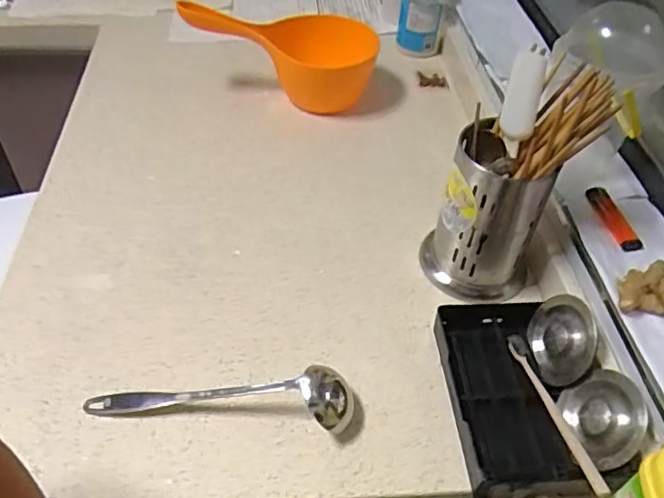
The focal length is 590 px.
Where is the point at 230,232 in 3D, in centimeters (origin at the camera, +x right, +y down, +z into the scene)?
(-12.2, -2.0, 70.8)

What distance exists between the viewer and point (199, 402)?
1.801ft

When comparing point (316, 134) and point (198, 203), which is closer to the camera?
point (198, 203)

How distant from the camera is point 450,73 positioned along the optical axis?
39.42 inches

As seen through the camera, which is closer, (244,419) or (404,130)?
(244,419)

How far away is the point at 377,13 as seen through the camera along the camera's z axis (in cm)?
120.9

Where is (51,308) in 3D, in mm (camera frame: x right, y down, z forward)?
(-292, 62, 613)

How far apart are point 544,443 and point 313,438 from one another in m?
0.212

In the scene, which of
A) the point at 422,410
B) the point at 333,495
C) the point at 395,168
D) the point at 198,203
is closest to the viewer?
the point at 333,495

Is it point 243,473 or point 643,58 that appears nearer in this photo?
point 243,473

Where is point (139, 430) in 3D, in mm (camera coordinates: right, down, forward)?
(-174, 165, 535)

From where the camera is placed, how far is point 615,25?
607mm

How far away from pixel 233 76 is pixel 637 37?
618mm

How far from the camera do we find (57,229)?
0.689m

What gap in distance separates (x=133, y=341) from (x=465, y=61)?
698mm

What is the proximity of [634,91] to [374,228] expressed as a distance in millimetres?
315

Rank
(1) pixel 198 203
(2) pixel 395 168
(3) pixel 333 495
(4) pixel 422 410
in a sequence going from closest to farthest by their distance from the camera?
(3) pixel 333 495 → (4) pixel 422 410 → (1) pixel 198 203 → (2) pixel 395 168

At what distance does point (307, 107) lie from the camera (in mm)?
946

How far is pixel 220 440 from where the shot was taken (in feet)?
1.737

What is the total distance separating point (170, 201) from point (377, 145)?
1.007 feet

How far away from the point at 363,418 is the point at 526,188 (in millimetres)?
260

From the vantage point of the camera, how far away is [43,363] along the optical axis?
22.74 inches

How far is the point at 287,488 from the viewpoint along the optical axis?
0.507 m
